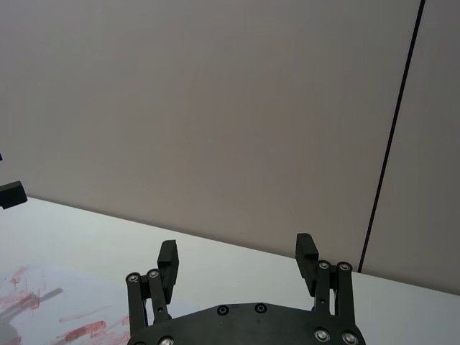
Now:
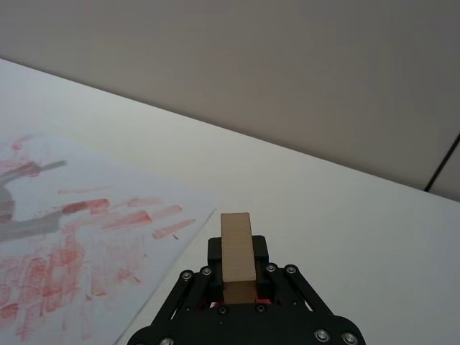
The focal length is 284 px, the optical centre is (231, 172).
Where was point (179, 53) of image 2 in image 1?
[153, 180]
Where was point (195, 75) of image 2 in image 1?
[167, 196]
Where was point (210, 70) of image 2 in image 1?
[179, 191]
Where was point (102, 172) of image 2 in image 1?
[96, 295]
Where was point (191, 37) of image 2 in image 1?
[162, 168]
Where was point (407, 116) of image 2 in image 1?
[332, 217]
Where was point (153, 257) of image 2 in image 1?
out of view
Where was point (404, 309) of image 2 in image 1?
out of view
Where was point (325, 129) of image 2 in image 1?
[275, 230]
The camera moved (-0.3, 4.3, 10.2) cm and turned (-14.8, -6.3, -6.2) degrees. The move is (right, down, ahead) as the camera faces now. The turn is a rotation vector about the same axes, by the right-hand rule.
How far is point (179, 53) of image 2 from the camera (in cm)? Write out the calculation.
Same point in image 1: (153, 180)
Lens distortion: small
With the camera's turn undone = (153, 180) rotated by (14.8, 6.3, 6.2) degrees = (188, 99)
Shift in y = 99 - 53 = 46 px
Pixels from centre = 99 - 172 = -73 px
Depth = (focal length * move down - pixels from centre * move ahead) / shift = (284 * 4.3 - (-73) * 10.2) / 46 = (1221.2 - (-744.6)) / 46 = 1965.8 / 46 = 42.7 cm
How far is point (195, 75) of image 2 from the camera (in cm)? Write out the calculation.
Same point in image 1: (167, 196)
Lens distortion: small
With the camera's turn undone = (167, 196) rotated by (14.8, 6.3, 6.2) degrees = (200, 117)
Shift in y = 117 - 75 = 42 px
Pixels from centre = 117 - 172 = -55 px
Depth = (focal length * move down - pixels from centre * move ahead) / shift = (284 * 4.3 - (-55) * 10.2) / 42 = (1221.2 - (-561)) / 42 = 1782.2 / 42 = 42.4 cm
